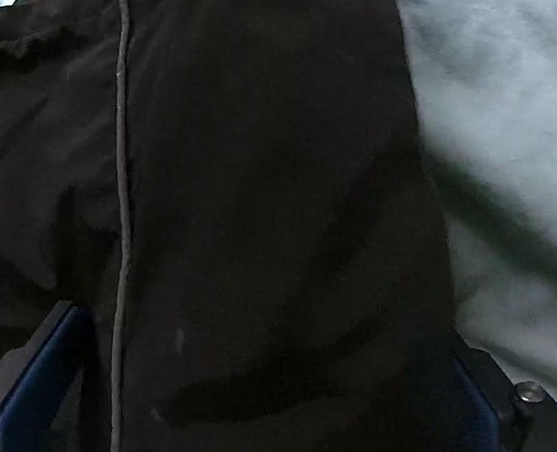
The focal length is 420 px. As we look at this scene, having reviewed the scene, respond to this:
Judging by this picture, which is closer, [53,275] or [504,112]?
[504,112]

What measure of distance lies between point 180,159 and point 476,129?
71 millimetres

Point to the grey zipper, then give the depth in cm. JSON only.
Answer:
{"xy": [120, 146], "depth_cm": 10.6}

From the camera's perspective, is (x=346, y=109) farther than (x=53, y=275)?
No

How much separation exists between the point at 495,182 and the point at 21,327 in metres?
0.14

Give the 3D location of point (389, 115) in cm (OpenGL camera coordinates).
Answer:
(2.5, 2.4, -8.9)

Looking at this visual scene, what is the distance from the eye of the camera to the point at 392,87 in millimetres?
90

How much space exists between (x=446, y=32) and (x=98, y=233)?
4.29 inches

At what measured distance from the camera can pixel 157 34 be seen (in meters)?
0.11

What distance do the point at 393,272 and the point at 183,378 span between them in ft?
0.17

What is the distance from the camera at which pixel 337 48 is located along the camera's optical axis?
0.09m

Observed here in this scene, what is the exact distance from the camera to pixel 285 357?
83mm

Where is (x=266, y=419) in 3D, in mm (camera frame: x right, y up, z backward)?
(-2, -43, -85)

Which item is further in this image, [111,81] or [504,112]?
[111,81]

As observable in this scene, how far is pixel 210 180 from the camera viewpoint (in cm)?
9.2

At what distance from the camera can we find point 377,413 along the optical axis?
8.1 centimetres

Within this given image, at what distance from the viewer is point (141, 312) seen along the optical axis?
0.10 m

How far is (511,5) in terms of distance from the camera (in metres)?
0.08
